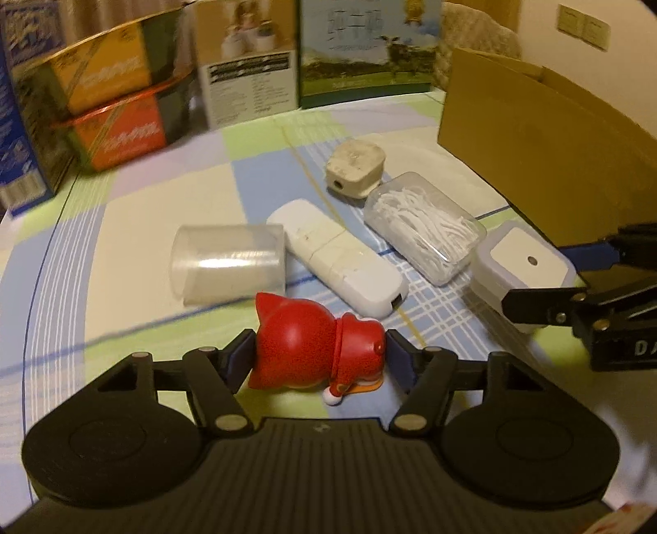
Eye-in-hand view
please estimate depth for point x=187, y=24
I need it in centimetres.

about 25.8 cm

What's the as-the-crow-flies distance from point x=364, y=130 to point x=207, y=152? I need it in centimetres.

about 19.3 cm

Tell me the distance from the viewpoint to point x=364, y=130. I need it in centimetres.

about 35.8 cm

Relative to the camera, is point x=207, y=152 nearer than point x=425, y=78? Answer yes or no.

yes

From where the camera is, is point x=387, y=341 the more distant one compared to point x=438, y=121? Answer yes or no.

no

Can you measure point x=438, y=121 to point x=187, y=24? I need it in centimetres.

about 36.6 cm

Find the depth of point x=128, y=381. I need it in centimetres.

about 7.7 cm

